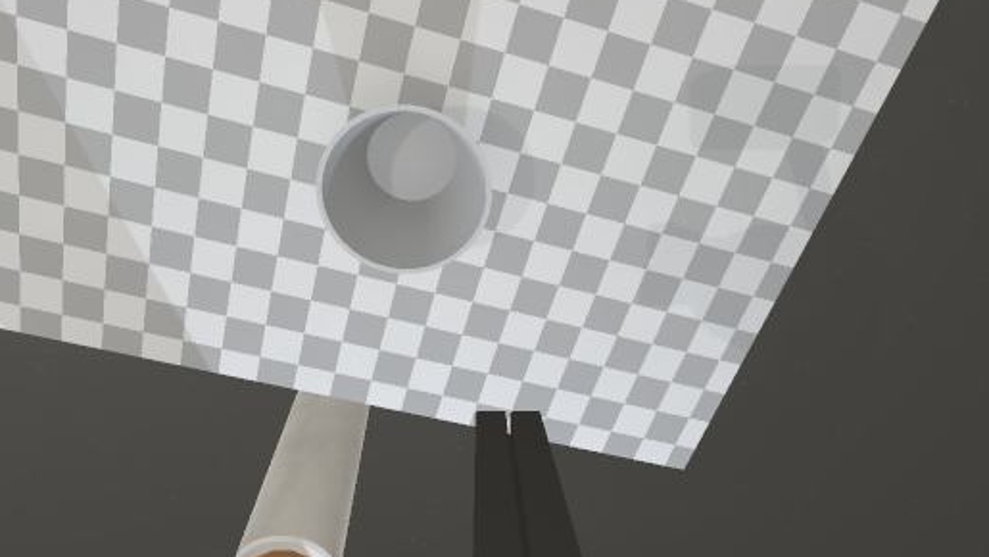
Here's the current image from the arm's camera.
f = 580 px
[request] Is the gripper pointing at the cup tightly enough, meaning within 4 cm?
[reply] No.
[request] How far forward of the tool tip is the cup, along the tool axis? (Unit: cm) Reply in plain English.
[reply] I'd say 27.4 cm.
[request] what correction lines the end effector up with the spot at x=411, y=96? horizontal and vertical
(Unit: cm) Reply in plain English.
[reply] Needs 3.7 cm to the left and 3.2 cm up to point at the spot at x=411, y=96.
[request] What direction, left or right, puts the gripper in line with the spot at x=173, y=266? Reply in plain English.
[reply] Left, judging by the image.
